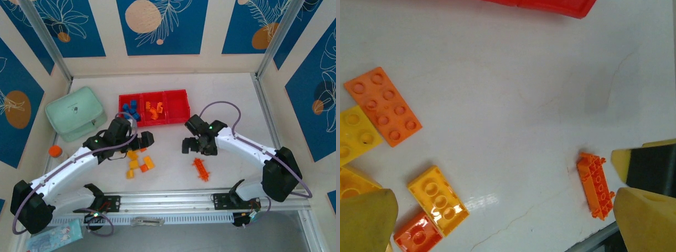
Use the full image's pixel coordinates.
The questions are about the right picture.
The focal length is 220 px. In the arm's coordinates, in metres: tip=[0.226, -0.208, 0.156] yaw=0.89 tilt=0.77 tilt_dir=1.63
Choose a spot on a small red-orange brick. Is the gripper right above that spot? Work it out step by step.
Small red-orange brick: at (418, 235)
Spot straight below the gripper: (420, 161)
Offset right in the picture ≈ -0.006 m
Offset up in the picture ≈ -0.066 m
Picture right, in the arm's axes = (cos(yaw), sin(yaw)) = (cos(0.89), sin(0.89)) = (0.629, 0.777)
Picture up, in the arm's axes = (-sin(yaw), cos(yaw)) = (-0.777, 0.629)
Move = offset right × picture right + offset up × picture up = -0.006 × (0.629, 0.777) + (-0.066) × (-0.777, 0.629) = (0.048, -0.046) m
New position = tip + move = (0.226, -0.208) + (0.048, -0.046) = (0.274, -0.254) m
Length of the move = √(0.048² + (-0.046)²) = 0.066 m
Lined up (within 0.02 m)? 0.066 ≥ 0.02, so no
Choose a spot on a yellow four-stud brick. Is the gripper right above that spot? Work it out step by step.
Yellow four-stud brick: at (346, 136)
Spot straight below the gripper: (420, 161)
Offset right in the picture ≈ -0.059 m
Offset up in the picture ≈ 0.027 m
Picture right, in the arm's axes = (cos(yaw), sin(yaw)) = (cos(0.89), sin(0.89)) = (0.629, 0.777)
Picture up, in the arm's axes = (-sin(yaw), cos(yaw)) = (-0.777, 0.629)
Move = offset right × picture right + offset up × picture up = -0.059 × (0.629, 0.777) + 0.027 × (-0.777, 0.629) = (-0.058, -0.029) m
New position = tip + move = (0.226, -0.208) + (-0.058, -0.029) = (0.168, -0.237) m
Length of the move = √((-0.058)² + (-0.029)²) = 0.065 m
Lined up (within 0.02 m)? 0.065 ≥ 0.02, so no
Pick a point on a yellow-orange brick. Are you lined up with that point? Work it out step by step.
Yellow-orange brick: at (438, 199)
Spot straight below the gripper: (420, 161)
Offset right in the picture ≈ 0.013 m
Offset up in the picture ≈ -0.037 m
Picture right, in the arm's axes = (cos(yaw), sin(yaw)) = (cos(0.89), sin(0.89)) = (0.629, 0.777)
Picture up, in the arm's axes = (-sin(yaw), cos(yaw)) = (-0.777, 0.629)
Move = offset right × picture right + offset up × picture up = 0.013 × (0.629, 0.777) + (-0.037) × (-0.777, 0.629) = (0.037, -0.013) m
New position = tip + move = (0.226, -0.208) + (0.037, -0.013) = (0.263, -0.221) m
Length of the move = √(0.037² + (-0.013)²) = 0.039 m
Lined up (within 0.02 m)? 0.039 ≥ 0.02, so no
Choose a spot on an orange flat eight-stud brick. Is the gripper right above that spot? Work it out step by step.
Orange flat eight-stud brick: at (382, 113)
Spot straight below the gripper: (420, 161)
Offset right in the picture ≈ -0.034 m
Offset up in the picture ≈ 0.044 m
Picture right, in the arm's axes = (cos(yaw), sin(yaw)) = (cos(0.89), sin(0.89)) = (0.629, 0.777)
Picture up, in the arm's axes = (-sin(yaw), cos(yaw)) = (-0.777, 0.629)
Move = offset right × picture right + offset up × picture up = -0.034 × (0.629, 0.777) + 0.044 × (-0.777, 0.629) = (-0.056, 0.001) m
New position = tip + move = (0.226, -0.208) + (-0.056, 0.001) = (0.170, -0.207) m
Length of the move = √((-0.056)² + 0.001²) = 0.056 m
Lined up (within 0.02 m)? 0.056 ≥ 0.02, so no
